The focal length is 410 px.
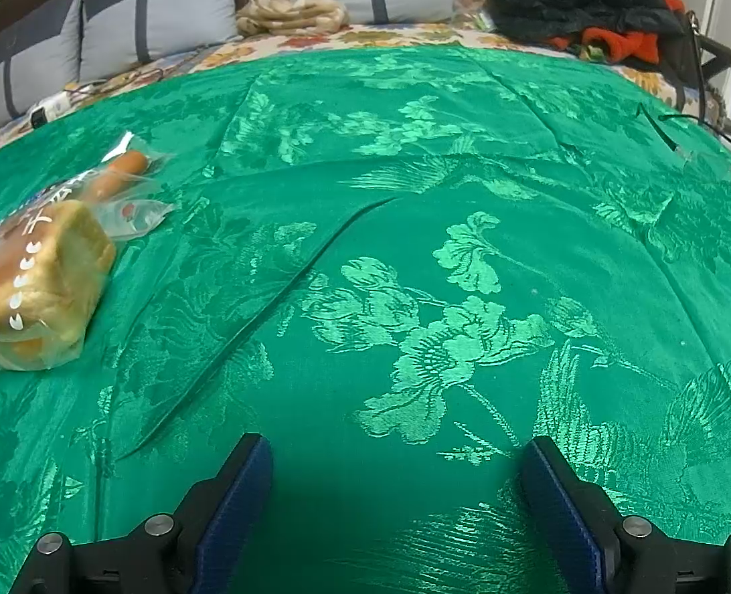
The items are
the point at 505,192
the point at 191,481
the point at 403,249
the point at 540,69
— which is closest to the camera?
the point at 191,481

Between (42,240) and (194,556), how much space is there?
0.15 metres

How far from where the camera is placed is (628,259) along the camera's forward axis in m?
0.17

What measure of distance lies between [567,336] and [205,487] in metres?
0.13

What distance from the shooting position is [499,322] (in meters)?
0.15

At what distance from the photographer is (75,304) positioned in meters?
0.15

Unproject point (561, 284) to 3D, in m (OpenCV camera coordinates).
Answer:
(0.084, -0.007, 0.163)

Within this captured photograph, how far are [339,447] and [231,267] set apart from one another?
10.0 cm

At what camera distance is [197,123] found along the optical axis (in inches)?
12.62

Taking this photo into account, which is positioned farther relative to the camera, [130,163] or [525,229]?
[130,163]

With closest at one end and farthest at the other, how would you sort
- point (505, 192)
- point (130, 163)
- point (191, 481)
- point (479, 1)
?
point (191, 481) → point (505, 192) → point (130, 163) → point (479, 1)

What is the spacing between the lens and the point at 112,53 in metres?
0.95

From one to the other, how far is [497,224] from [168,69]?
1036 mm

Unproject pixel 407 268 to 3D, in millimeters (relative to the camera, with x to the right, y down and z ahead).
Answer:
(18, -12, 174)

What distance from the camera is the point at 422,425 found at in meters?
0.12

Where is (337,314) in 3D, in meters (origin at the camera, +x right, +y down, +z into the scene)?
(-0.011, 0.006, 0.159)

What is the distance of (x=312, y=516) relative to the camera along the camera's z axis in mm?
107

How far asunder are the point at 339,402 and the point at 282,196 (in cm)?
13.0

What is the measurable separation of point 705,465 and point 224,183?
27.7cm

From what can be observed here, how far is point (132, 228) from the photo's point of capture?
203mm

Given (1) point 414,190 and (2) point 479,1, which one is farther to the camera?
(2) point 479,1

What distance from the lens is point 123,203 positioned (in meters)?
0.20

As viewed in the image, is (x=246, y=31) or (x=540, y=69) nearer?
(x=540, y=69)
